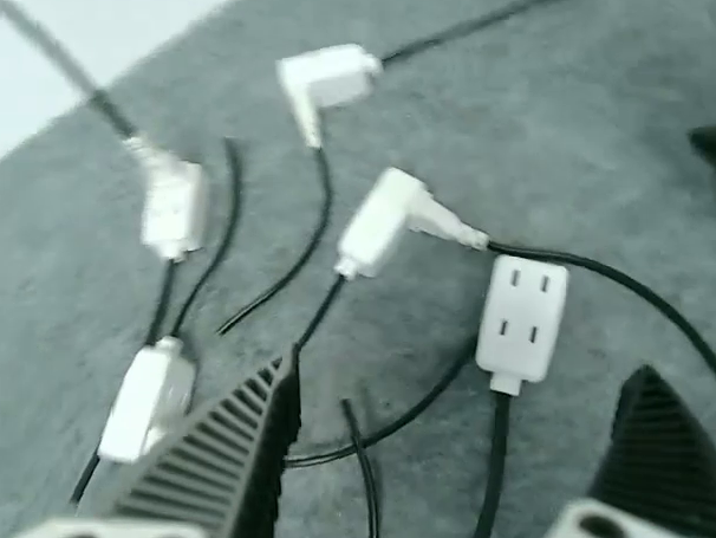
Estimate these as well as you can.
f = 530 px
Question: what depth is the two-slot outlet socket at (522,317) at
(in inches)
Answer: 8.6 in

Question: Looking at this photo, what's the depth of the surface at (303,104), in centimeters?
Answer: 29.2 cm

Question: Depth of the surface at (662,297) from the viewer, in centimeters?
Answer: 21.8 cm

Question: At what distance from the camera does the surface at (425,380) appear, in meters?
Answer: 0.226 m

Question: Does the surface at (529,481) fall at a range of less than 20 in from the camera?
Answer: yep

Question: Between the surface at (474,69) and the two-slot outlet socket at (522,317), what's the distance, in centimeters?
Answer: 14.2 cm

